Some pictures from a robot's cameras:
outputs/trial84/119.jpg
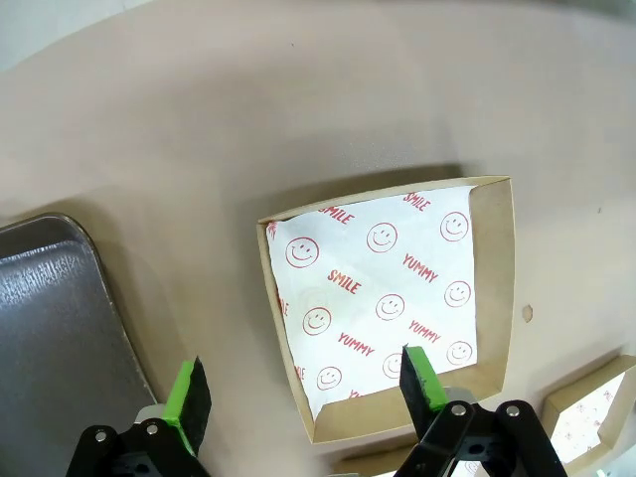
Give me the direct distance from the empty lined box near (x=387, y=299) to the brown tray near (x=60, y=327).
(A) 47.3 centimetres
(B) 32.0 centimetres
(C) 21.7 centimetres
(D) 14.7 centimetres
(C)
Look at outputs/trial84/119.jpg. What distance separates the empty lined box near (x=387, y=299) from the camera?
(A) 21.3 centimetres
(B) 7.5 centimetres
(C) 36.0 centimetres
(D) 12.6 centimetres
(A)
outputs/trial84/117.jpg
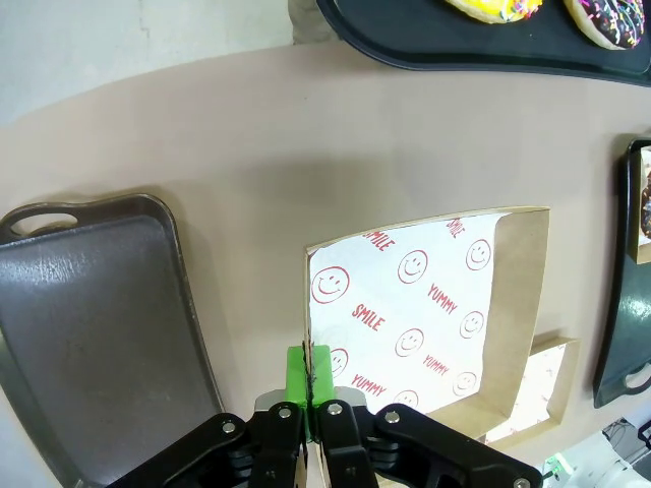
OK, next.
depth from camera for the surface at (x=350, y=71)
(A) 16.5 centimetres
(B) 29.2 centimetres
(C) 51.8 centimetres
(B)
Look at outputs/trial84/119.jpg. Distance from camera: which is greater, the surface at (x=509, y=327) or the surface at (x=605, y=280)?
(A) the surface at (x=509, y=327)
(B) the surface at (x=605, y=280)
(B)
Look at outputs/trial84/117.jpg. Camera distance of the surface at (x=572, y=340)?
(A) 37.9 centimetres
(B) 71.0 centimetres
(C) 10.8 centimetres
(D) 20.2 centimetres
(A)
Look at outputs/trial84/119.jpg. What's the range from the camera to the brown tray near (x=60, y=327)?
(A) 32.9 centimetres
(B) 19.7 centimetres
(B)
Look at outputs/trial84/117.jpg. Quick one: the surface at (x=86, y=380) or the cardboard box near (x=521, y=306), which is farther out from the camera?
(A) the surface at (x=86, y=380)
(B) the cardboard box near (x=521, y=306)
(A)
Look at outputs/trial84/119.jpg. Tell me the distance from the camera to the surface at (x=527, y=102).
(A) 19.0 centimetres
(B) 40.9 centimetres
(A)
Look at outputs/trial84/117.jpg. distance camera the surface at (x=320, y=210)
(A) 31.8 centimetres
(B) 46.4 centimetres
(A)
